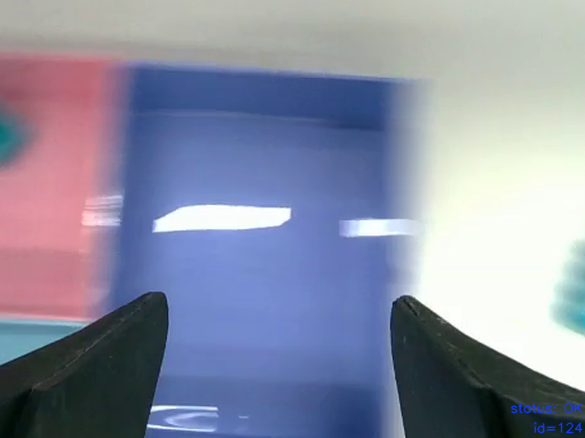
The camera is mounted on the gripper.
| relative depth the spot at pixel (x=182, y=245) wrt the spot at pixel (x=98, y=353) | 9.4in |
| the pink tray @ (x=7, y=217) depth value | 13.3in |
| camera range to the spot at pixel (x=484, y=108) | 14.1in |
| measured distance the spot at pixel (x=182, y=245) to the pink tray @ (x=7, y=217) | 4.8in |
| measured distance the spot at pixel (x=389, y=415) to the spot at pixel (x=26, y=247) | 10.6in |
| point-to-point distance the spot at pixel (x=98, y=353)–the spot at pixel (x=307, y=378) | 9.7in |
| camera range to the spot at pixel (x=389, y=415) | 12.7in |
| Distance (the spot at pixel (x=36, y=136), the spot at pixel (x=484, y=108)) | 12.4in |
